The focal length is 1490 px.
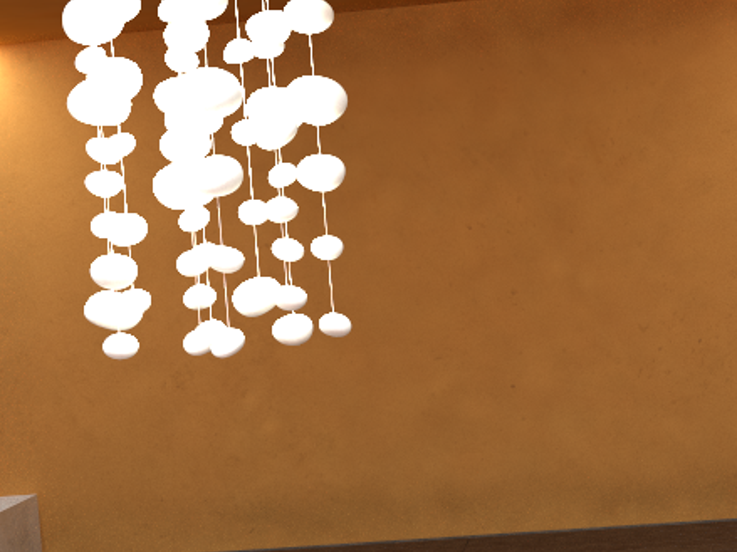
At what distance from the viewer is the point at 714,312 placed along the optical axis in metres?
8.13

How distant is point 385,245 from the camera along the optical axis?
8.43 metres

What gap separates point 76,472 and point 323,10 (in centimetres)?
564

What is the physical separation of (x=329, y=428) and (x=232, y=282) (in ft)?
3.28

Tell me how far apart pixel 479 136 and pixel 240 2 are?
152 centimetres

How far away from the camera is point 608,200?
820cm

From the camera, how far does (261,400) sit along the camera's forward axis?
28.2 ft

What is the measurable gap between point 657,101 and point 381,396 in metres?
2.27

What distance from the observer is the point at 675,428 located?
26.9ft

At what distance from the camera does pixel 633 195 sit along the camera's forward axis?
8.18m

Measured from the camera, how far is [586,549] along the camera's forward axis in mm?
7718

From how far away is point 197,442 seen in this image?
8660mm

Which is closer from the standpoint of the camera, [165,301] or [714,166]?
[714,166]

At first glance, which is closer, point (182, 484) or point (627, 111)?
point (627, 111)

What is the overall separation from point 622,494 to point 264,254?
2.43 metres

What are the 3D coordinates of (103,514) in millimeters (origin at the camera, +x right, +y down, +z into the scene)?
(-1515, 1369, 8773)

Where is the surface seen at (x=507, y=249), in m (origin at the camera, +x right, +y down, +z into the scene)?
(0.78, -0.15, 8.31)

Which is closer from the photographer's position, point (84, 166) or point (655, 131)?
point (655, 131)

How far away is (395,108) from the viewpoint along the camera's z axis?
8.38 m

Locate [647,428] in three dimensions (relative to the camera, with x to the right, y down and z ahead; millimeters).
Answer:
(1554, 853, 8225)

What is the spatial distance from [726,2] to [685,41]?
305 mm
